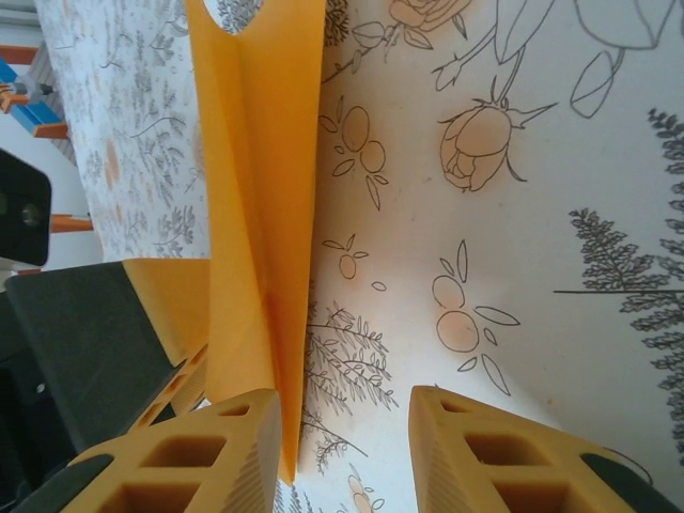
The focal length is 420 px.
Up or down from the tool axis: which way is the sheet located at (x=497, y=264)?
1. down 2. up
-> 2. up
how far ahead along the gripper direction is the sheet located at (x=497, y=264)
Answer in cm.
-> 1.3 cm
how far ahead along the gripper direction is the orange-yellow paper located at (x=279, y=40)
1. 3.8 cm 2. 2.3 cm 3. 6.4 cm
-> 3. 6.4 cm
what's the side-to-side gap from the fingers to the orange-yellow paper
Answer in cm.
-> left by 1.8 cm
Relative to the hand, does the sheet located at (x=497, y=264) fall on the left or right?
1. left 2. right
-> 2. right
